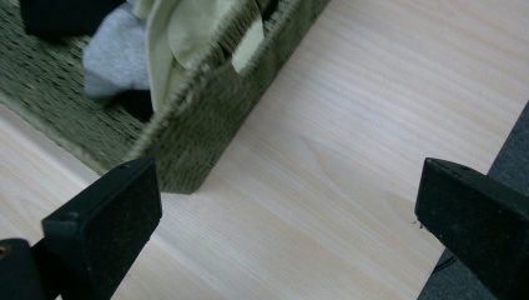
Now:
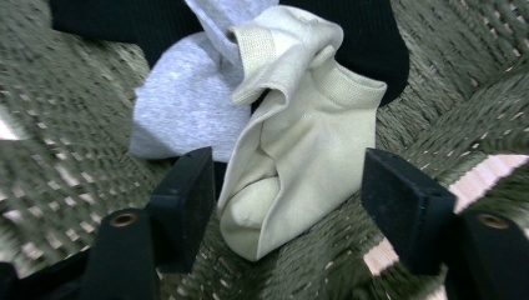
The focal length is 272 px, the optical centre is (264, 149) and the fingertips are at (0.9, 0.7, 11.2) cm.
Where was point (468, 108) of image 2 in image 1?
out of view
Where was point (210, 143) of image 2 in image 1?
[142, 71]
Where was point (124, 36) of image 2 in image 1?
[75, 29]
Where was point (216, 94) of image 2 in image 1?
[139, 38]
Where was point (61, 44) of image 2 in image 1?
[37, 51]
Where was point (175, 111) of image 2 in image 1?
[111, 53]
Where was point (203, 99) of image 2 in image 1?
[130, 41]
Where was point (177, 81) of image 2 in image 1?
[109, 33]
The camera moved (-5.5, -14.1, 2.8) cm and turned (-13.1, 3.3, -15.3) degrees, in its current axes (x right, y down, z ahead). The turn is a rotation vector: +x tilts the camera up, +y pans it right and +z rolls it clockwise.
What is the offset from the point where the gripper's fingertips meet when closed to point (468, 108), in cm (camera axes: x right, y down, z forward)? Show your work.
Same point in image 1: out of view, so can't triangulate
Estimated depth ≈ 17.2 cm
Right of the camera ≈ 13.1 cm
Down from the camera ≈ -2.7 cm
From the fingertips = (right, down, depth) - fingertips = (13.1, -2.7, 17.2) - (0.9, 0.7, 11.2) = (12.2, -3.4, 6.0) cm
Is that point where the fingertips would close? no
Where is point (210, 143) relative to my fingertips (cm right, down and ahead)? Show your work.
Same point in image 1: (142, 71)
Lens distortion: small
Without the rotation = (142, 71) rotated by (13.1, -3.3, 15.3) degrees = (145, -43)
Disparity in y = -43 - 143 = -186 px
Pixels from centre = -43 - 149 = -192 px
Depth = (focal length · move down - pixels from centre · move ahead) / disparity = (272 · (-14.1) - (-192) · 2.8) / (-186) = (-3835.2 - (-537.6)) / (-186) = -3297.6 / (-186) = 17.7 cm
Right of the camera = (x - centre x) · depth / focal length = (210 - 264) · 17.7 / 272 = -3.5 cm
Down from the camera = (y - centre y) · depth / focal length = (143 - 149) · 17.7 / 272 = -0.4 cm
From the fingertips = (right, down, depth) - fingertips = (-3.5, -0.4, 17.7) - (0.9, 0.7, 11.2) = (-4.4, -1.1, 6.5) cm
Is that point where the fingertips would close? no
